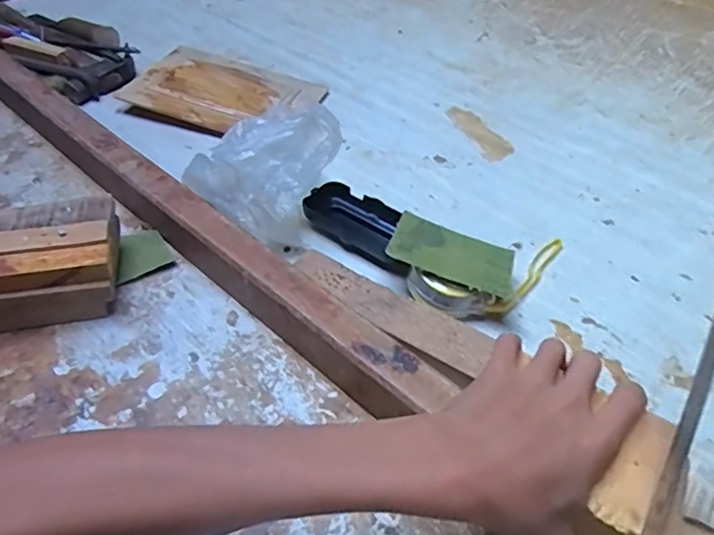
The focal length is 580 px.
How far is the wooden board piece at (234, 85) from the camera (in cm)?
71.5
